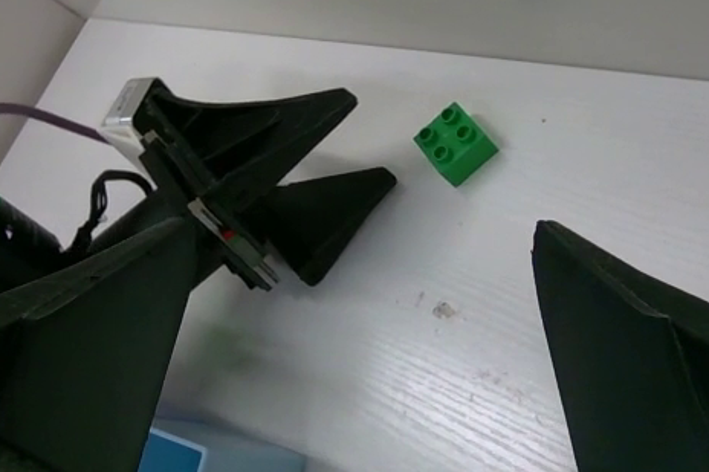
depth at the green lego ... 319mm
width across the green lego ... 30mm
